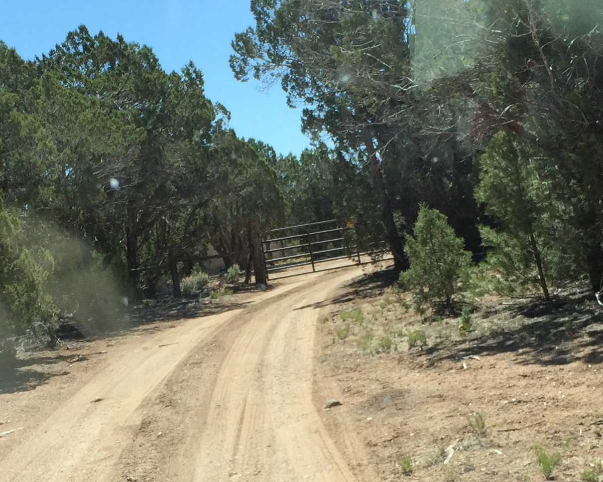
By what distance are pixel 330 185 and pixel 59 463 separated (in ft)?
70.3

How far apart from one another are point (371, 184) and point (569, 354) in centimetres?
1757

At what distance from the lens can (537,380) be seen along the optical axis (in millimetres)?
7840

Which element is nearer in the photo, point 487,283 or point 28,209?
point 487,283

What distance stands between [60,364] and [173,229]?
17226 millimetres

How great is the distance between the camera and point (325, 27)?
56.1 ft

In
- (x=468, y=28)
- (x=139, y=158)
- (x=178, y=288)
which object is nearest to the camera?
(x=468, y=28)

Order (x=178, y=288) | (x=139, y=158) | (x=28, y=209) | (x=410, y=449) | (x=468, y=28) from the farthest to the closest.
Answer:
(x=178, y=288)
(x=139, y=158)
(x=28, y=209)
(x=468, y=28)
(x=410, y=449)

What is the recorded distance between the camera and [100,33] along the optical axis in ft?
80.9

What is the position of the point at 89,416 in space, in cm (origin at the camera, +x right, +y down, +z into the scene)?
(-287, 237, 978)

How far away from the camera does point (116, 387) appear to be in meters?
11.8

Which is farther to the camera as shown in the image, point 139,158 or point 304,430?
point 139,158

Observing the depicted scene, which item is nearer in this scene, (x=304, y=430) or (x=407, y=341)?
(x=304, y=430)

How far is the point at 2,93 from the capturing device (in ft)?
52.1

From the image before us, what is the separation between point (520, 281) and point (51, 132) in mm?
11611

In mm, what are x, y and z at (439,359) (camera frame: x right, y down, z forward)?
(1945, 1658, 10172)

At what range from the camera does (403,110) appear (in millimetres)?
13109

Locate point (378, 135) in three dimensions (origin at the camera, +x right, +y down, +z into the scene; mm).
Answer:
(2431, -3346, 22953)

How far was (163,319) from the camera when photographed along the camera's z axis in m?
23.1

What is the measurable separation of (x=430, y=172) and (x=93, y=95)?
35.5 ft

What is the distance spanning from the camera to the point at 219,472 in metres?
6.60

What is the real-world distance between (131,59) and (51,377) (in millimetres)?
13627

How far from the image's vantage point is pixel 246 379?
1097 centimetres
